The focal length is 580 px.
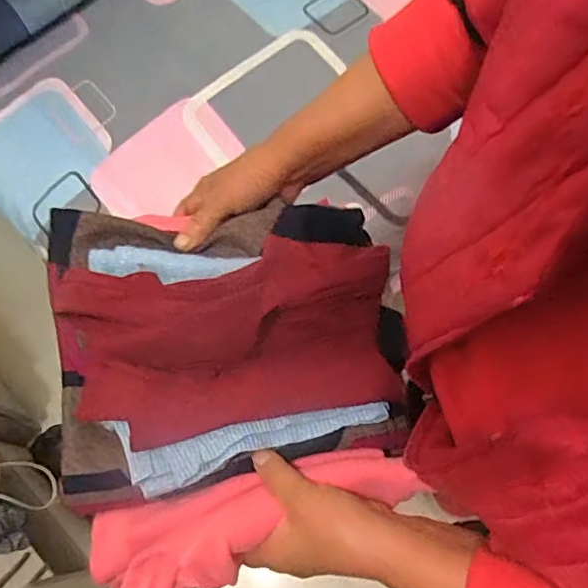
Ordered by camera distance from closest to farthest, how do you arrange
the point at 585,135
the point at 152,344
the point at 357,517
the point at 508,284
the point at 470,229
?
the point at 585,135, the point at 508,284, the point at 470,229, the point at 357,517, the point at 152,344

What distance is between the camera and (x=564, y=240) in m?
0.211

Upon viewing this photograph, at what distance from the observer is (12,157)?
0.966 m

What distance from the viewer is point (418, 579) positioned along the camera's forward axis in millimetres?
355

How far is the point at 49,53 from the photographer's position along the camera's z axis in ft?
3.506

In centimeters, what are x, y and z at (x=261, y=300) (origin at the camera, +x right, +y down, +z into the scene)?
(-2.4, 0.4, 42.3)

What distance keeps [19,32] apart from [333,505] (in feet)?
3.419

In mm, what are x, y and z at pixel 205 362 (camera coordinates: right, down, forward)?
(-68, 52, 444)

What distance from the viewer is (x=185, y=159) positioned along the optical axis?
0.968m

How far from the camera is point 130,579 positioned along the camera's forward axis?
1.337ft

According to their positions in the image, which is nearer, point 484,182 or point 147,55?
point 484,182

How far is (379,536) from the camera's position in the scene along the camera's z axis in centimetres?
36.8

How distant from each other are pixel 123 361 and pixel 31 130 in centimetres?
71.1

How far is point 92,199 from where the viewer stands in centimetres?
94.6

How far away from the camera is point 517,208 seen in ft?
0.769

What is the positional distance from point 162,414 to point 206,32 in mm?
860

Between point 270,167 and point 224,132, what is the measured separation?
565 millimetres

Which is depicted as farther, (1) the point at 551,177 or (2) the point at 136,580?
(2) the point at 136,580

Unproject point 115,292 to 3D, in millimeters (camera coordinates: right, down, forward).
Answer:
(-135, -2, 437)

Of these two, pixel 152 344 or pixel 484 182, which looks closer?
pixel 484 182

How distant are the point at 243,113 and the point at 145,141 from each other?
0.177 m

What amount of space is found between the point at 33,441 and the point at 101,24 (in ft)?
2.864

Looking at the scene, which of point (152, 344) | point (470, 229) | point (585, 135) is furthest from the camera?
point (152, 344)
